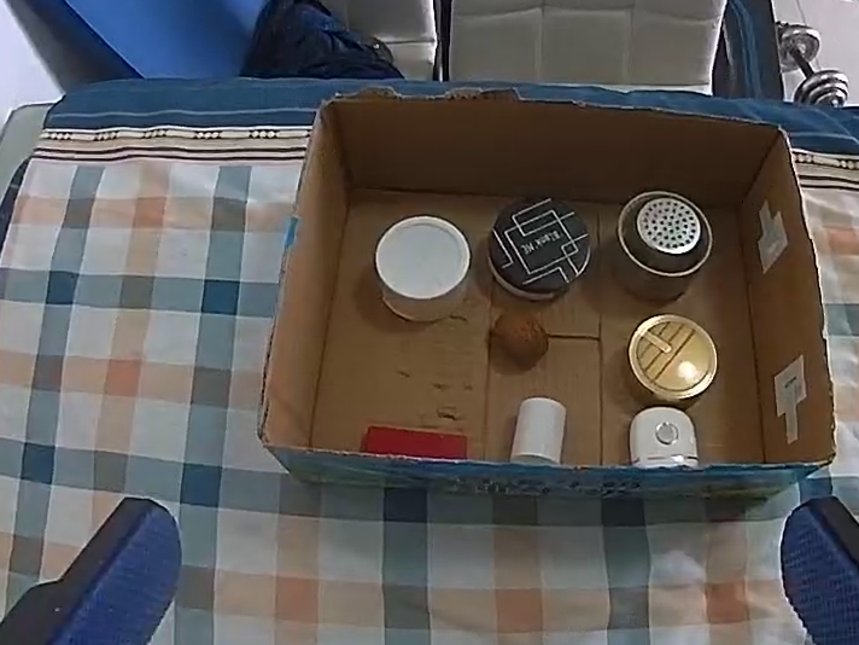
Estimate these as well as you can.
Input: If a hook dragged the holed lid at (668,240) horizontally until it lined up with the picture's centre, would it move right or left?
Output: Left
Input: To give the white lidded jar at (425,265) more sideways clearance from the holed lid at (668,240), which way should the white lidded jar at (425,265) be slid in the image, left or right?
Output: Left
Input: An instruction says 'move ___ from the little brown ball at (518,340) to reach the button at (666,440)' in the camera's view. Which word would make it wrong, right or left?
Output: Left
